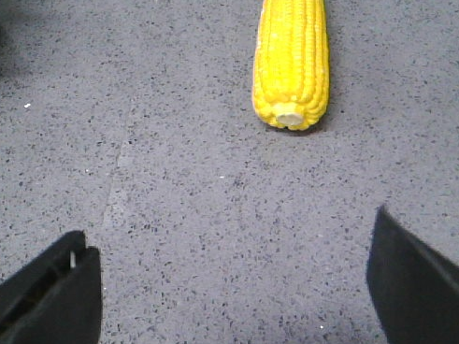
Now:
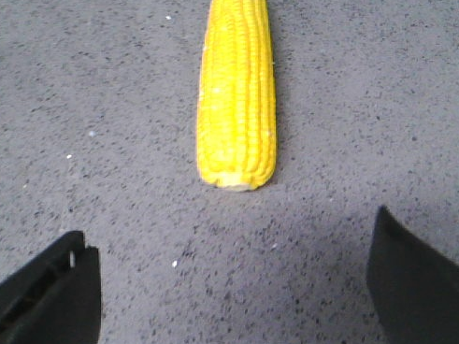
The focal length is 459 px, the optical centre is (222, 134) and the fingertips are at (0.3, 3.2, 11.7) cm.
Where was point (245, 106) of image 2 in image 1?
[301, 46]
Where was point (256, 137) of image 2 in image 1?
[311, 71]
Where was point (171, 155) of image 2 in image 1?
[226, 103]
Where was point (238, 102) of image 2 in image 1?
[295, 43]
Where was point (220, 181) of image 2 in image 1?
[273, 115]
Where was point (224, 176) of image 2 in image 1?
[279, 107]
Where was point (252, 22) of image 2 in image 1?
out of view
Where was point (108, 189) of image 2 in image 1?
[166, 127]
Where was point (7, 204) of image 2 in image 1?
[72, 134]
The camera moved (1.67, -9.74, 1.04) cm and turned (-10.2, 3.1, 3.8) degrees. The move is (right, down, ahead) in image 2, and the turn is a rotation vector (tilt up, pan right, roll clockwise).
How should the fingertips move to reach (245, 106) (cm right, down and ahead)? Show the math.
Same point in image 1: (301, 46)
Lens distortion: small
Corrected for the turn = (301, 46) rotated by (10.2, -3.1, -3.8) degrees = (270, -46)
Parallax in y = -46 - 106 = -152 px
Pixels from centre = -46 - 134 = -180 px
Depth = (focal length · move down - pixels from centre · move ahead) / parallax = (459 · (-9.74) - (-180) · 1.04) / (-152) = (-4470.66 - (-187.2)) / (-152) = -4283.46 / (-152) = 28.2 cm
Right of the camera = (x - centre x) · depth / focal length = (245 - 222) · 28.2 / 459 = 1.4 cm
Down from the camera = (y - centre y) · depth / focal length = (106 - 134) · 28.2 / 459 = -1.7 cm
From the fingertips = (right, down, depth) - fingertips = (1.4, -1.7, 28.2) - (0.3, 3.2, 11.7) = (1.1, -4.9, 16.5) cm
Would closing now pinch that exact spot? no
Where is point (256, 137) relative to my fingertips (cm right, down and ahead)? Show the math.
Same point in image 1: (311, 71)
Lens distortion: small
Corrected for the turn = (311, 71) rotated by (10.2, -3.1, -3.8) degrees = (281, -20)
Parallax in y = -20 - 137 = -157 px
Pixels from centre = -20 - 134 = -154 px
Depth = (focal length · move down - pixels from centre · move ahead) / parallax = (459 · (-9.74) - (-154) · 1.04) / (-157) = (-4470.66 - (-160.16)) / (-157) = -4310.5 / (-157) = 27.5 cm
Right of the camera = (x - centre x) · depth / focal length = (256 - 222) · 27.5 / 459 = 2.0 cm
Down from the camera = (y - centre y) · depth / focal length = (137 - 134) · 27.5 / 459 = 0.2 cm
From the fingertips = (right, down, depth) - fingertips = (2.0, 0.2, 27.5) - (0.3, 3.2, 11.7) = (1.7, -3.0, 15.8) cm
Would closing now pinch that exact spot? no
